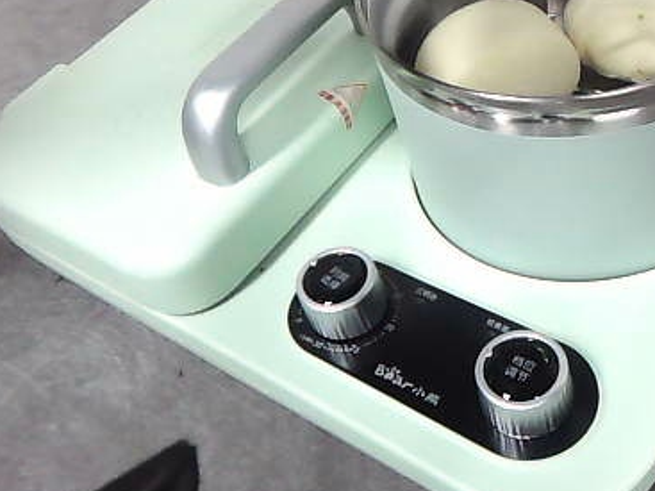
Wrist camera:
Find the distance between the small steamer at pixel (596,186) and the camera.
About 26.7cm from the camera.
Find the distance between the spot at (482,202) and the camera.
About 29.7cm from the camera.
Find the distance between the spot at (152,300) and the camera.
About 34.8cm from the camera.
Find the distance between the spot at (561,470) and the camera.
About 26.1cm from the camera.
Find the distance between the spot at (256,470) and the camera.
About 35.7cm from the camera.
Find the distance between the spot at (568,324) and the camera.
About 29.8cm from the camera.
